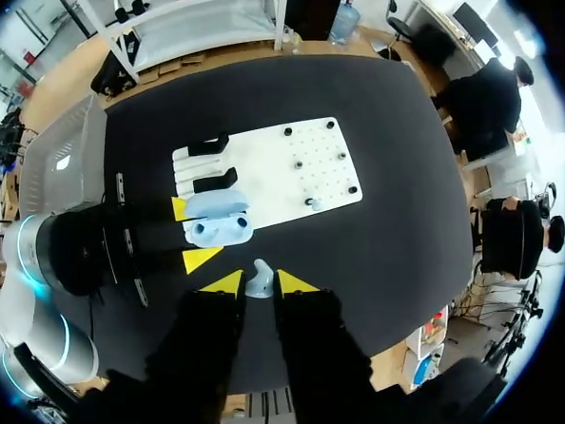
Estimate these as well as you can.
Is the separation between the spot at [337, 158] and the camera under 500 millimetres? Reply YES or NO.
YES.
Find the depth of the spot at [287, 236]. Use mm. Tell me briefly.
Depth: 311 millimetres.
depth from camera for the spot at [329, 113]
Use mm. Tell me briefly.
About 340 millimetres.
